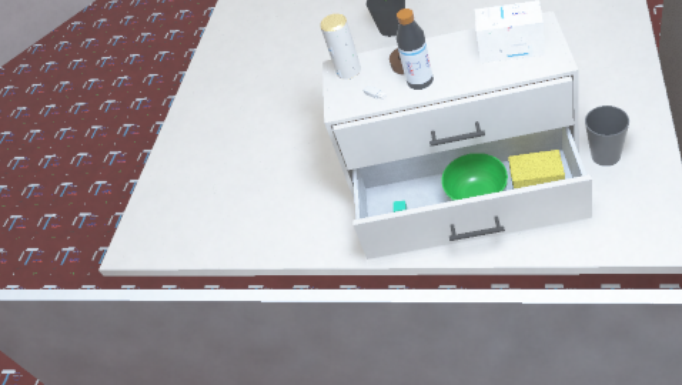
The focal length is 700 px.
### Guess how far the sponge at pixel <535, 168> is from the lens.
145 centimeters

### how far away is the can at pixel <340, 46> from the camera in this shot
135 centimeters

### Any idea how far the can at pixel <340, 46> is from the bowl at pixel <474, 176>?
42 centimeters

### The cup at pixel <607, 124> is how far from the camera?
146 centimeters

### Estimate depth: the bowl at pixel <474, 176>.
151 centimeters

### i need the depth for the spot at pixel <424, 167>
154 centimeters

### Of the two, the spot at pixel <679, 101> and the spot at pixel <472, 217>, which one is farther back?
the spot at pixel <679, 101>

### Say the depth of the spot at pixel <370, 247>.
143 centimeters

